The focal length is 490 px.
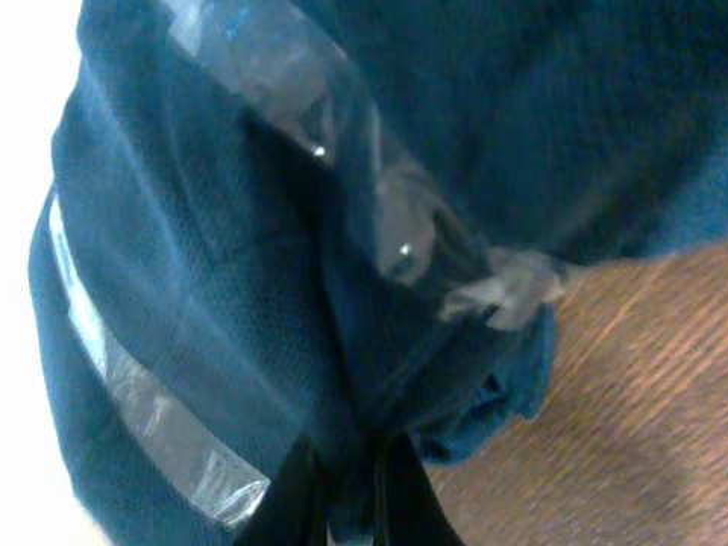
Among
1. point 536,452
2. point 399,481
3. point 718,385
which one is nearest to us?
point 399,481

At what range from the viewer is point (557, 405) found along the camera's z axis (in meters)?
0.110

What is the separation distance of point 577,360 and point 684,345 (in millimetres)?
19

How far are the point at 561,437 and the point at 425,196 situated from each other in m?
0.062

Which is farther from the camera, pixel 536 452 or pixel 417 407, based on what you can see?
pixel 536 452

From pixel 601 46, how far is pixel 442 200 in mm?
35

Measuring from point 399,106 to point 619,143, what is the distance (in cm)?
3.8

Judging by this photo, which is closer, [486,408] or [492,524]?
[486,408]

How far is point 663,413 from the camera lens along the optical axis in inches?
3.84

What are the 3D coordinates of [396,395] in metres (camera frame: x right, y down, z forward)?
(0.006, 0.021, 0.087)

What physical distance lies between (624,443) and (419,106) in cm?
7.9

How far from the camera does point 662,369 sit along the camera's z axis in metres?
0.097

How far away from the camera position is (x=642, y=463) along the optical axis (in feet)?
0.330

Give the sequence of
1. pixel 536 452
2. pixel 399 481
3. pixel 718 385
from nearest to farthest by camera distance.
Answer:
pixel 399 481, pixel 718 385, pixel 536 452

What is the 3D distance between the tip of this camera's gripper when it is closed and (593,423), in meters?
0.056

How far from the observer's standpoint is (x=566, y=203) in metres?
0.086

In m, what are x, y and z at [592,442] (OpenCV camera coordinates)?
(0.048, 0.036, 0.107)

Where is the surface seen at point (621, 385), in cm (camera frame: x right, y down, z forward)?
(5.1, 2.3, 10.2)

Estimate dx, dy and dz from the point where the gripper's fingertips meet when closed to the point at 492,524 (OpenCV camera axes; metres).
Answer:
(0.038, 0.028, 0.030)

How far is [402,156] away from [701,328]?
0.204 ft

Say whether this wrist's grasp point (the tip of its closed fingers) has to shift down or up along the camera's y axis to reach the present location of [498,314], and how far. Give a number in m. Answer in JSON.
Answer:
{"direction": "up", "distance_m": 0.027}

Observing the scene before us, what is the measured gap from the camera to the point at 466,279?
94 mm

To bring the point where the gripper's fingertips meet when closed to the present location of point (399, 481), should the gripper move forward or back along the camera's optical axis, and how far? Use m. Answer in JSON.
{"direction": "back", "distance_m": 0.024}

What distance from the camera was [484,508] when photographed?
0.126m

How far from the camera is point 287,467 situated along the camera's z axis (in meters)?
0.073

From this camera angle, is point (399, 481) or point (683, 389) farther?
point (683, 389)

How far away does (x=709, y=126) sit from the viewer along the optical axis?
0.252 ft
